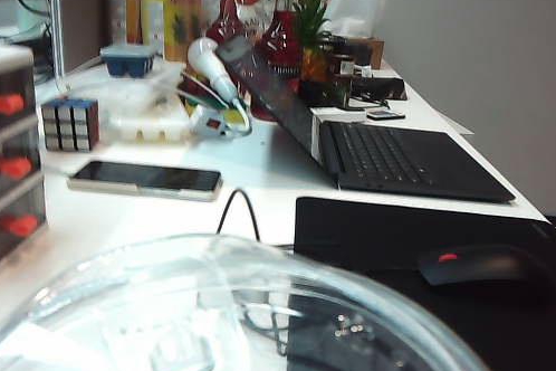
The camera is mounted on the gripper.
**Estimate the physical length of the mouse at (477, 263) from the picture.
(a) 4.0 inches
(b) 8.7 inches
(c) 18.9 inches
(d) 41.1 inches**
a

**Tell me how far it is between the laptop at (365, 157) and the phone at (182, 183).
(a) 5.0 inches
(b) 23.8 inches
(c) 52.2 inches
(d) 10.9 inches**
d

**Which has more distance from the camera: the mouse at (477, 263) or the laptop at (365, 157)?
(a) the laptop
(b) the mouse**
a

